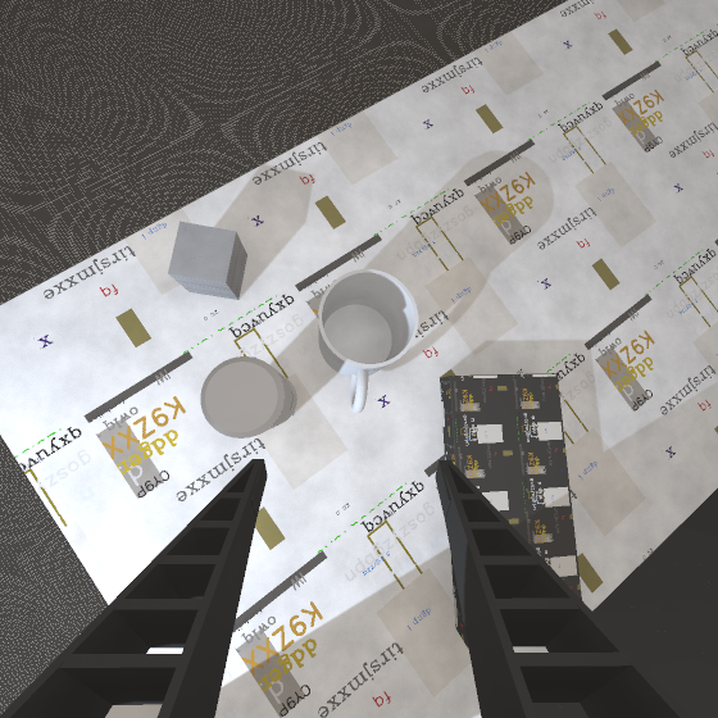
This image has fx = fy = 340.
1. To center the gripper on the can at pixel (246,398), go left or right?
left
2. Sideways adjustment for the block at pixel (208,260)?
13.3 centimetres to the left
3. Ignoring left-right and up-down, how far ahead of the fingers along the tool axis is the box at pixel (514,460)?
13.8 centimetres
